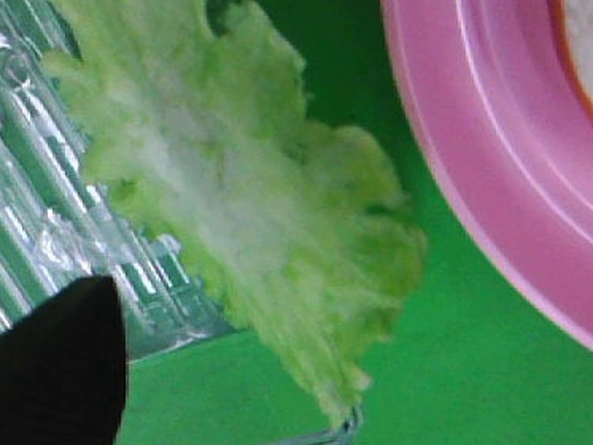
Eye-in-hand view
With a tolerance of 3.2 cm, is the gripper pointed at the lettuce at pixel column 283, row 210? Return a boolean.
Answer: True
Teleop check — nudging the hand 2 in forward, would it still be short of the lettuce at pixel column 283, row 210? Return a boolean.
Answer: False
